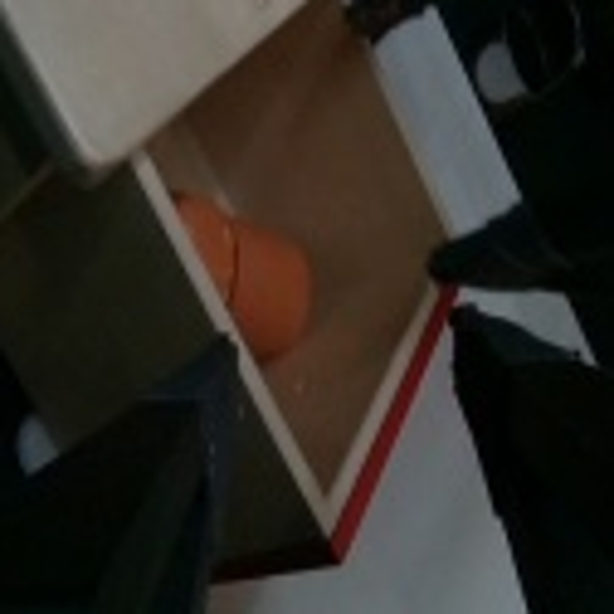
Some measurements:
Q1. From where this photo was taken, how far away is the spot at (475,60)? Report lengths in inches. Tell me briefly.
A1. About 19.3 in from the camera.

Q2. ok so the spot at (17,60) and the spot at (387,611), which one is further away from the camera in this shot
Answer in a sentence.
A2. It's the spot at (387,611).

Q3. If I'm looking through this camera, how far away is the spot at (255,172)? Report lengths in inches. Tell me briefly.
A3. Somewhere near 12.2 in.

Q4. Compared with the pulled-out drawer at (319,338), is the spot at (7,41) farther from the camera? Reply YES or NO.
A4. NO

Q5. Okay, the spot at (314,557) versus the spot at (95,12): which one's closer to the camera? Answer in a sentence.
A5. I'd say the spot at (95,12).

